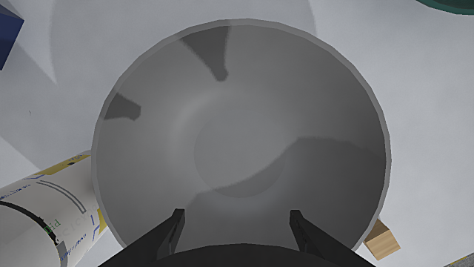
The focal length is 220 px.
Q1. vertical offset of the cube near (381, 241) from the tool axis in the gripper's own frame in centimetres?
A1. down by 5.1 cm

Q2. How far does the bowl near (241, 139) sit from the gripper fingertips in centimetres?
A2. 6.7 cm

Q3. How far past the fingertips, in the pointing direction, is the cube near (381, 241) in centimetres?
A3. 4.6 cm

Q4. To aim at the bottle near (50, 216), where should the TCP go, across and up or down in centimetres?
A4. left by 8.8 cm, up by 0.6 cm

